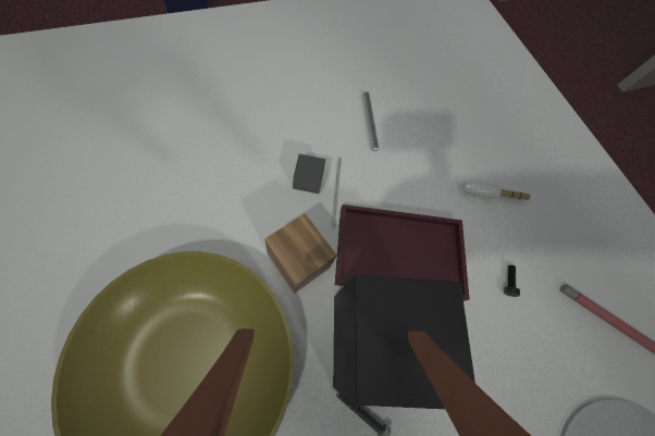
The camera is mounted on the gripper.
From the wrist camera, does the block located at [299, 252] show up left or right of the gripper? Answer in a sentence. The answer is left.
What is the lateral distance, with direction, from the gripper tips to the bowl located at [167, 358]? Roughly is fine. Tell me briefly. Probably 11 cm to the left.
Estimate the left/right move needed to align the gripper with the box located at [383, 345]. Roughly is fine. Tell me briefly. Looks like 3 cm to the right.
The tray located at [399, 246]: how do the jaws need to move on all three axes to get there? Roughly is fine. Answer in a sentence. The move is 7 cm to the right, 0 cm up and 15 cm forward.
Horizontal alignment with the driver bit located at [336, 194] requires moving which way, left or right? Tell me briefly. Right.
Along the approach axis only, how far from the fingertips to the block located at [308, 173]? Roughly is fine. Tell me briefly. Looks like 15 cm.
